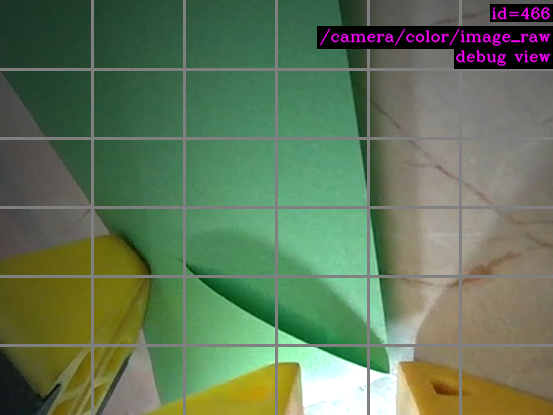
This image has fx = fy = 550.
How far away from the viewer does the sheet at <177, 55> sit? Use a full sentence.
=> Looking through the camera, the sheet at <177, 55> is about 91mm away.
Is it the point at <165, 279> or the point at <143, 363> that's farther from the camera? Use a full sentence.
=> Comparing the point at <143, 363> and the point at <165, 279>, the more distant object is the point at <143, 363>.
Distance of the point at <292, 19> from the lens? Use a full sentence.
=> Looking through the camera, the point at <292, 19> is about 69mm away.
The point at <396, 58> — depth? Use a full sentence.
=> From the viewpoint of this photo, the point at <396, 58> is 62mm away.
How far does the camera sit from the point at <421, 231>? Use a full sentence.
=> Measured from the camera, the point at <421, 231> is 73mm away.
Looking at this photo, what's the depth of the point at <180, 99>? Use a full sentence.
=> The picture puts the point at <180, 99> at a depth of 97mm.
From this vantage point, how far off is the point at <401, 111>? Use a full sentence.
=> Measured from the camera, the point at <401, 111> is 65mm away.
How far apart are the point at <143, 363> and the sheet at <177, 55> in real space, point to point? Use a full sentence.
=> distance from the point at <143, 363> to the sheet at <177, 55> is roughly 146mm
